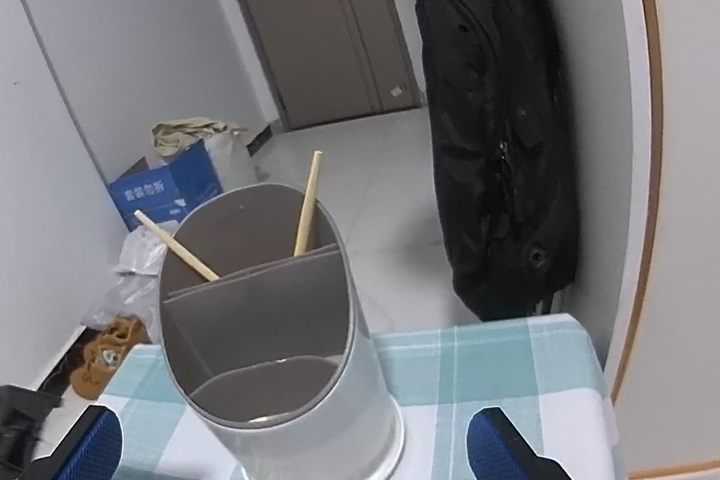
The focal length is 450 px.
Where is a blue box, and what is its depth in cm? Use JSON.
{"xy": [169, 191], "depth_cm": 134.9}
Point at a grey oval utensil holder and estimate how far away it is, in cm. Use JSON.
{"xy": [334, 433], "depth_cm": 21.8}
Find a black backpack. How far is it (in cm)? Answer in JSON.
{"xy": [495, 80], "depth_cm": 33.4}
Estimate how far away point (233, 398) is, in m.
0.228
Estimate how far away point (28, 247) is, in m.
1.113
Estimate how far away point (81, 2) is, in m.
1.254
